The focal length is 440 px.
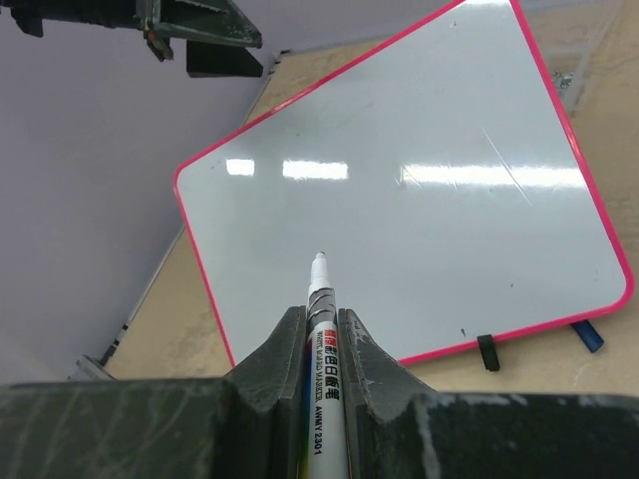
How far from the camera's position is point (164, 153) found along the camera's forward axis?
32.94 inches

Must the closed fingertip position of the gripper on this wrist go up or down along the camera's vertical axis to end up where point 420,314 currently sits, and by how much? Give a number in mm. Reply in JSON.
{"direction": "down", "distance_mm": 44}

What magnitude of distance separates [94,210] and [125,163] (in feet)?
0.326

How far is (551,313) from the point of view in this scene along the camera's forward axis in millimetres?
363

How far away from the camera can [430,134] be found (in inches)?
15.71

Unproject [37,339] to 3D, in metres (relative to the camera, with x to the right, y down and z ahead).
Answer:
(-0.468, 0.167, 0.722)

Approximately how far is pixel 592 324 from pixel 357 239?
226 millimetres

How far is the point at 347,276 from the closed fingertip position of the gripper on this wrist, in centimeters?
29.9

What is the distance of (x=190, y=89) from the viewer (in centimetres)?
85.7

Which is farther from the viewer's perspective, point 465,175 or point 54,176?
point 54,176

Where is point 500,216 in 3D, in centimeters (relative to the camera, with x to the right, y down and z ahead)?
(16.0, -2.1, 37.7)

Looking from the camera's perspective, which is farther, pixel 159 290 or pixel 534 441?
pixel 159 290

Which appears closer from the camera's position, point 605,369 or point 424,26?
point 605,369

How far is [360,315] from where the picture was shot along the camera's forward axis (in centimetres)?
44.1

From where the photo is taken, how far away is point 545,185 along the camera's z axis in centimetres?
35.9

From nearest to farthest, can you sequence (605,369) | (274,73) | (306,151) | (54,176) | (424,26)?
(605,369)
(424,26)
(306,151)
(54,176)
(274,73)

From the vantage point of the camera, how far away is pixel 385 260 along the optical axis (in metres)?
0.426

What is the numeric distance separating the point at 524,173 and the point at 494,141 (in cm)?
3.8

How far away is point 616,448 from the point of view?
0.031m

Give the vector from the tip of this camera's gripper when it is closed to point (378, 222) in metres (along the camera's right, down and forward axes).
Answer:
(0.057, -0.045, 0.279)

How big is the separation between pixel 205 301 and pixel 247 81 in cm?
51.7

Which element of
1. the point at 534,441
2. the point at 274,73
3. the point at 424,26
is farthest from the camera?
the point at 274,73

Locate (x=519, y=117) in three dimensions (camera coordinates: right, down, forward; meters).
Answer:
(0.170, -0.104, 0.364)

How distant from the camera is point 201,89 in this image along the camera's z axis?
874 millimetres

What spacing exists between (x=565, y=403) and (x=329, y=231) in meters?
0.418

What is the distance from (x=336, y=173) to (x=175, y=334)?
1.326 feet

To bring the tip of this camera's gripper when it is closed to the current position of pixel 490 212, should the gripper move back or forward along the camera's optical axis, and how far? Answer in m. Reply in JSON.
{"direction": "forward", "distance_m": 0.232}
